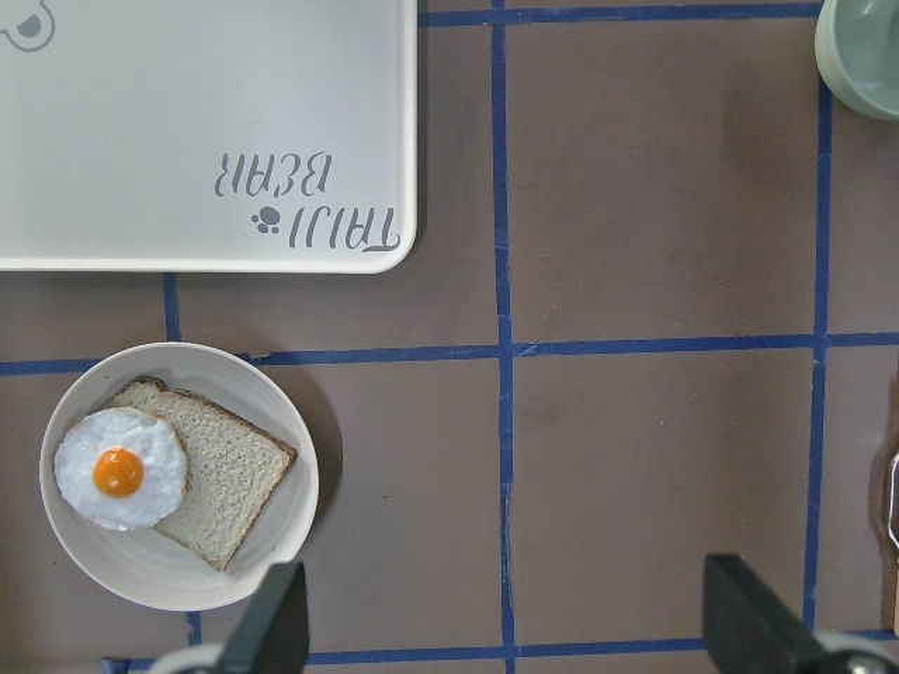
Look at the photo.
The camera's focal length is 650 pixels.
how far ahead of the gripper tips is the plate at (145, 567) along its axis
Tell me briefly.

312 millimetres ahead.

lateral offset of the plate at (145, 567) from the gripper fingers? Tell me briefly.

Maybe 243 millimetres left.

